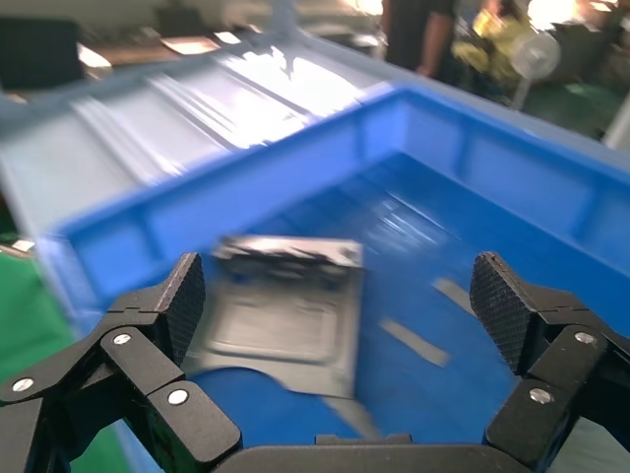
Of the two, pixel 343,138 and pixel 109,278, which is closest to the camera? Pixel 109,278
Figure out whether pixel 508,335 or pixel 427,452 is nearer the camera. Pixel 427,452
between pixel 553,303 and pixel 106,291 which is further from camera Pixel 106,291
please estimate depth for pixel 315,238 About 370 millimeters
Give an estimate of the distance between pixel 553,303 and pixel 427,452. About 70 millimeters
